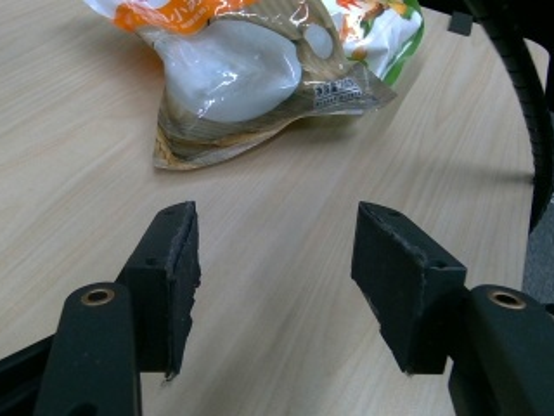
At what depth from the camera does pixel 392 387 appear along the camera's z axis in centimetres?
15.7

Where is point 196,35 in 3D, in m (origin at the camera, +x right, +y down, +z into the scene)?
(-0.053, -0.113, 0.241)

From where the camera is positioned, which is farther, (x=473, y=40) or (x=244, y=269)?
(x=473, y=40)

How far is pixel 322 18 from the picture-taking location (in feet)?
0.828

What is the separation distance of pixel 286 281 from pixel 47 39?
26.7cm

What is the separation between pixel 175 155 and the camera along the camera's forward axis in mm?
210

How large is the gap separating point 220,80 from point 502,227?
0.592ft

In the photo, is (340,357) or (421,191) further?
(421,191)

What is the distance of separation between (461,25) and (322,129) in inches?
9.32

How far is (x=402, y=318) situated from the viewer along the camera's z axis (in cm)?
8.3

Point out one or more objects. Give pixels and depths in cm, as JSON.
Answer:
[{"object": "packets", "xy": [250, 70], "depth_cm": 22.4}]

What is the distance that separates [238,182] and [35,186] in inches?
4.32

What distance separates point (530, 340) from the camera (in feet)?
0.200

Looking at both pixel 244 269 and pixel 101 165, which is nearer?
pixel 244 269

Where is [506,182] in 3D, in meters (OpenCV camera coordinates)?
(0.142, -0.016, 0.247)

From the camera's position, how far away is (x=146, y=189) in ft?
0.657

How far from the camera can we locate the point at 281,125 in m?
0.226

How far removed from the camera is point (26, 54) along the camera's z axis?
261 mm
